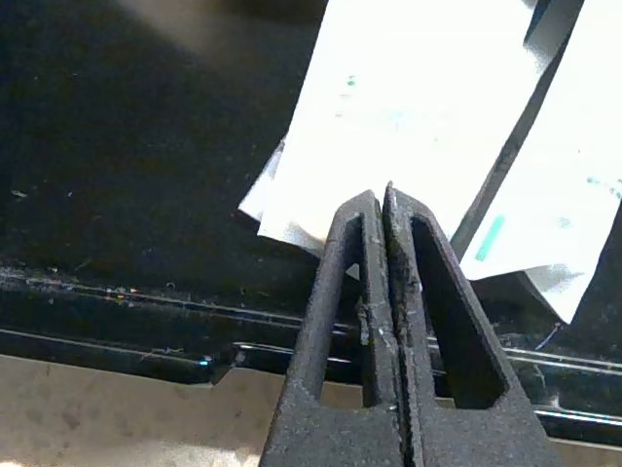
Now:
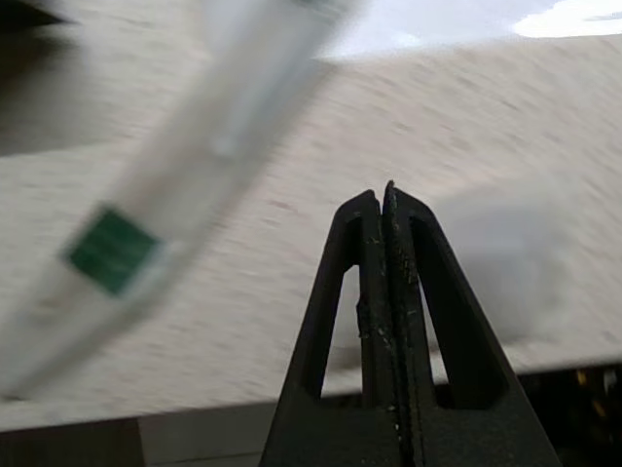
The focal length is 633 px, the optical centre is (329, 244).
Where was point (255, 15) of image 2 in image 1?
out of view
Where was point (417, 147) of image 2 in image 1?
out of view
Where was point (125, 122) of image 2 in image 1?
out of view
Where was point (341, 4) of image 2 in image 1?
out of view
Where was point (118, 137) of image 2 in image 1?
out of view
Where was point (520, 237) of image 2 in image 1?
out of view
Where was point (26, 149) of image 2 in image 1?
out of view
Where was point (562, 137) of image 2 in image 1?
out of view
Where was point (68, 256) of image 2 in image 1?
out of view
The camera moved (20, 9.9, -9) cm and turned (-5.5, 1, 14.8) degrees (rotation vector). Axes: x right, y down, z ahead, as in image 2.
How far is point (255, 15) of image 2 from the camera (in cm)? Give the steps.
Match in image 1: out of view, so can't triangulate
Estimated depth ≈ 22.9 cm
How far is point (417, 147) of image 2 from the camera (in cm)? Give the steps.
Match in image 1: out of view, so can't triangulate
Estimated depth ≈ 24.3 cm
